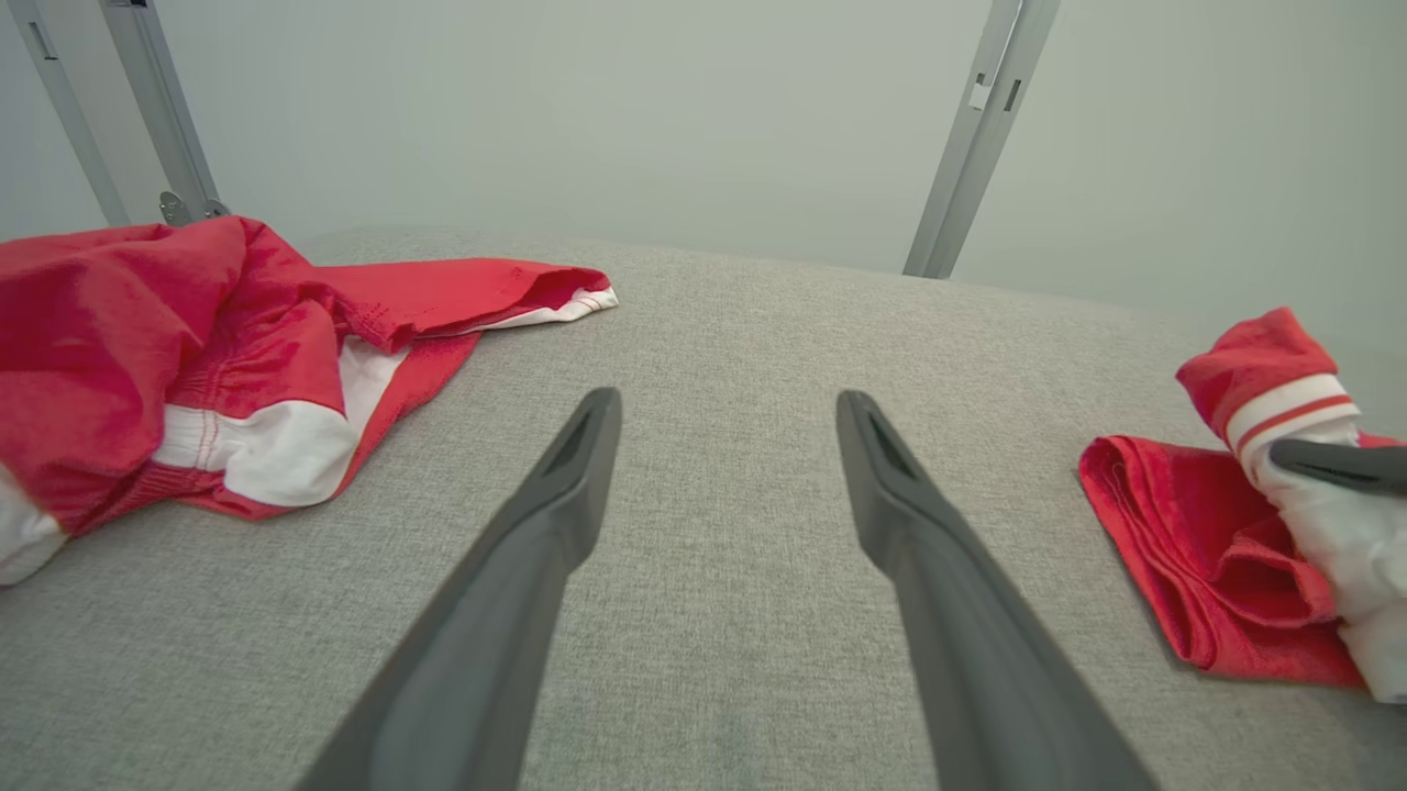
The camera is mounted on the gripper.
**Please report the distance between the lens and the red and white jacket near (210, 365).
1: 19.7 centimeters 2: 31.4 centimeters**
1

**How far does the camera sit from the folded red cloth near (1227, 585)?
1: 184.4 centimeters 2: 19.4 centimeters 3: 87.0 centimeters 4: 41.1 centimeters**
2

